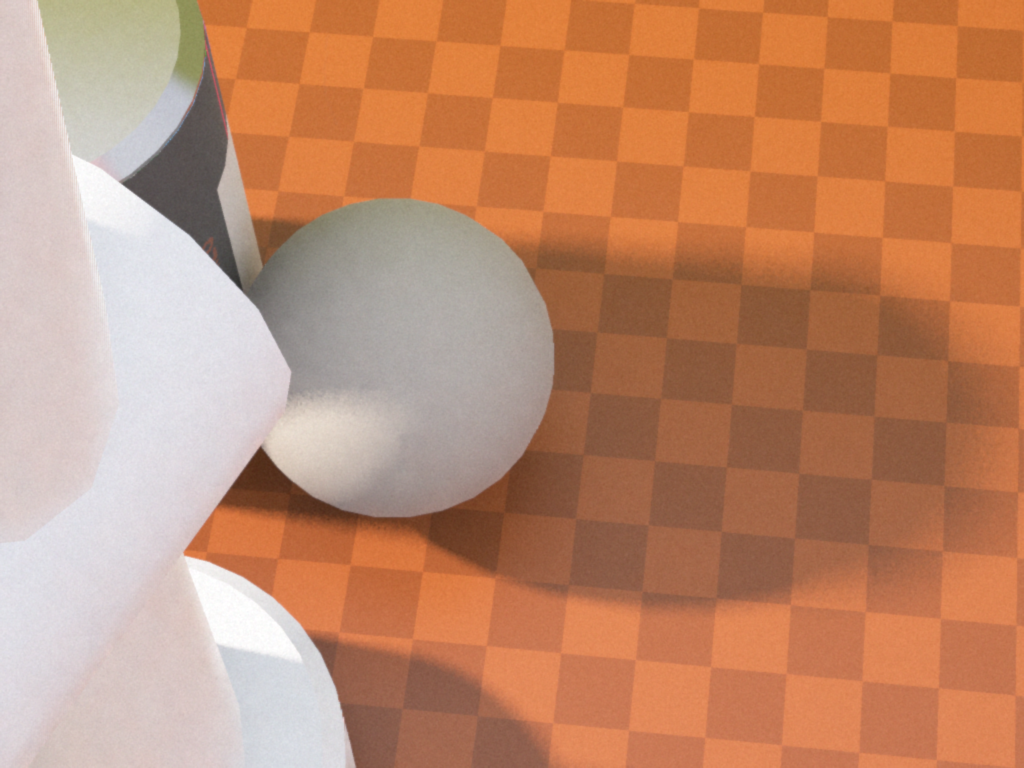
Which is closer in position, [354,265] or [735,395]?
[354,265]

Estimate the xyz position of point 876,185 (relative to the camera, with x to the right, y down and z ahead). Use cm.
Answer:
(8.5, -4.6, 54.7)

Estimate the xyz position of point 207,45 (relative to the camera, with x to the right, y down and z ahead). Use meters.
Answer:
(-0.058, -0.064, 0.446)

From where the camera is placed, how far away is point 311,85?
568mm

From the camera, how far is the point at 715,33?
0.571 meters

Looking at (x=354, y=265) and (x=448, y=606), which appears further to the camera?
(x=448, y=606)

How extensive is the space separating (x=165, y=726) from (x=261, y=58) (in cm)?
22.6

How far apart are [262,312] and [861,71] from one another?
17.4 cm

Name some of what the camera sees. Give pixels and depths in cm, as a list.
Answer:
- ball (403, 356): 45.7 cm

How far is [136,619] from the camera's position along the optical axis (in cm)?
35.9

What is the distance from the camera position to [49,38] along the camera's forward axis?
438 millimetres

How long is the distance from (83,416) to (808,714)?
22.3 centimetres

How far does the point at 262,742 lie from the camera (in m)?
0.448

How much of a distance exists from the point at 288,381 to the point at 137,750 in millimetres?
78

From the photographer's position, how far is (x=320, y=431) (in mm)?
464

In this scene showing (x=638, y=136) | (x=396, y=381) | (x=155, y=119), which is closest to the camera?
(x=155, y=119)

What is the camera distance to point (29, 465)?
0.980 ft

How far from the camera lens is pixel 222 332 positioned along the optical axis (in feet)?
1.089
